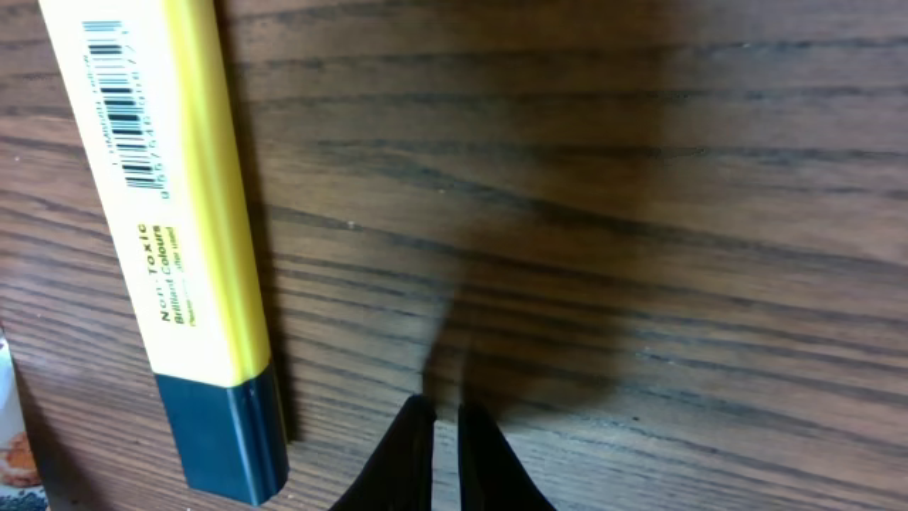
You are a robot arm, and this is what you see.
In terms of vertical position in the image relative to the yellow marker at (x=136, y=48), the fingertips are further down.
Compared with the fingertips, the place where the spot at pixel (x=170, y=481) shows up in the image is lower.
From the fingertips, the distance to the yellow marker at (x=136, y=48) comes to 8.7 cm.
